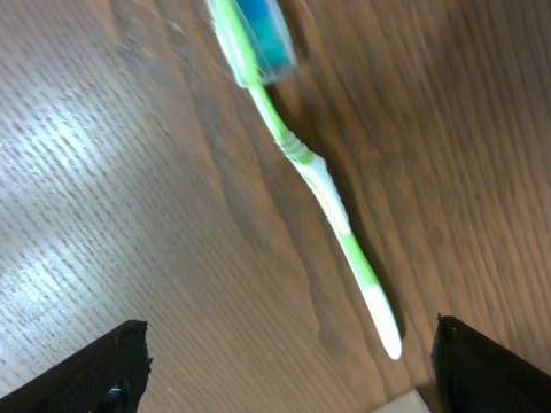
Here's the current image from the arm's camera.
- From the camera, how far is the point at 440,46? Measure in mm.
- Estimated at 153mm.
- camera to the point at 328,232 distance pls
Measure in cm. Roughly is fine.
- Somewhere near 18cm.
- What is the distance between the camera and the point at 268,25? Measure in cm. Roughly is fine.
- Somewhere near 13cm.
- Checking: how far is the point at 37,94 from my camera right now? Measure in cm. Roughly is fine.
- Looks like 15cm.
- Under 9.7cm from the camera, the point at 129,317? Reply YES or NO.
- NO
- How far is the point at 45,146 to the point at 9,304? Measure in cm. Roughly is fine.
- 8cm or so.
